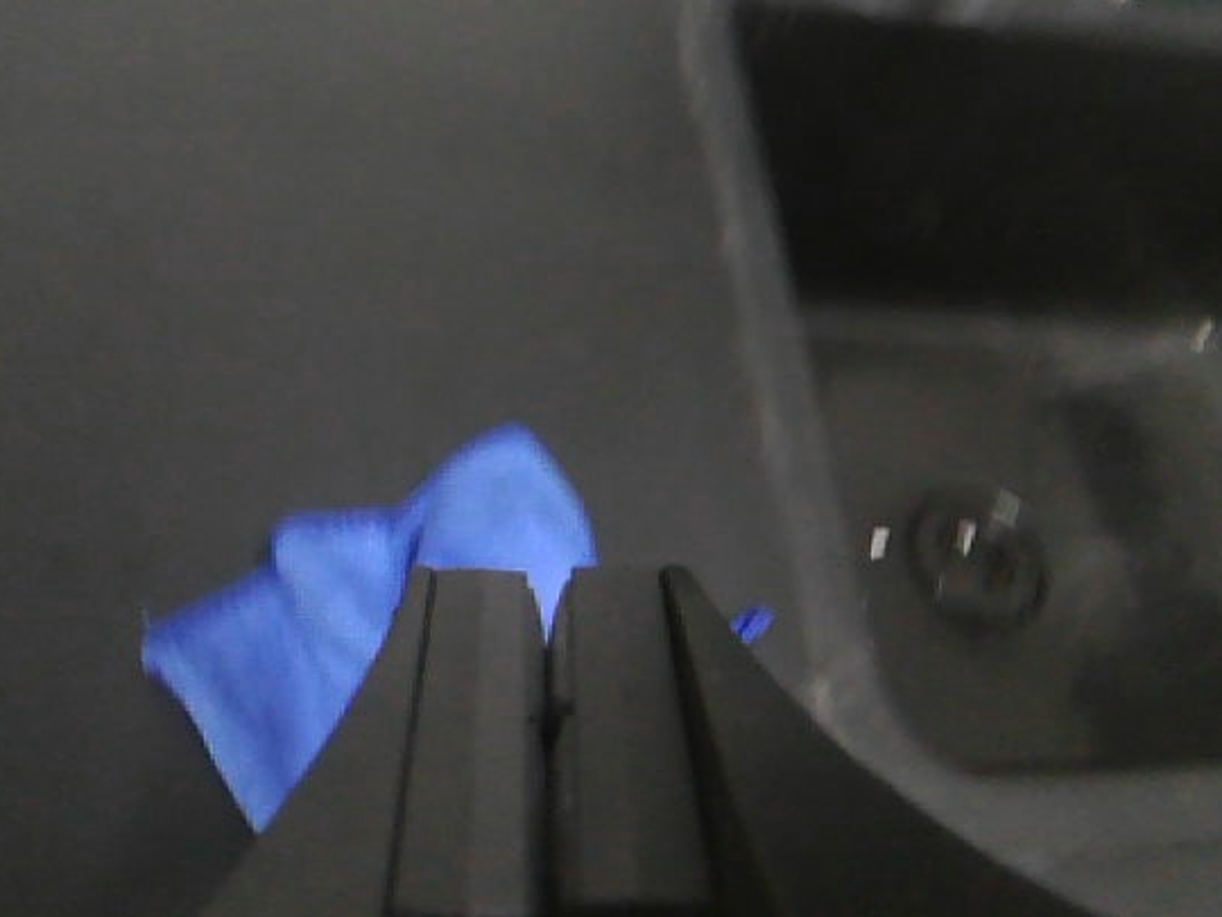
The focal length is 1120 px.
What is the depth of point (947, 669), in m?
0.714
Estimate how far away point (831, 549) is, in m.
0.407
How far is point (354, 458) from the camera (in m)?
0.392
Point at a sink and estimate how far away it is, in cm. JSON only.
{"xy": [980, 413], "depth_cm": 82.1}
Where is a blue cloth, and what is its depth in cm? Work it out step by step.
Position in the image: (356, 628)
Endpoints: (197, 728), (565, 476)
Span in the image = √((565 − 197)² + (728 − 476)²) = 446 px
True span ≈ 13.4 cm
Distance = focal length × true span / span in the image = 1120 × 13.4 / 446 = 33.7 cm
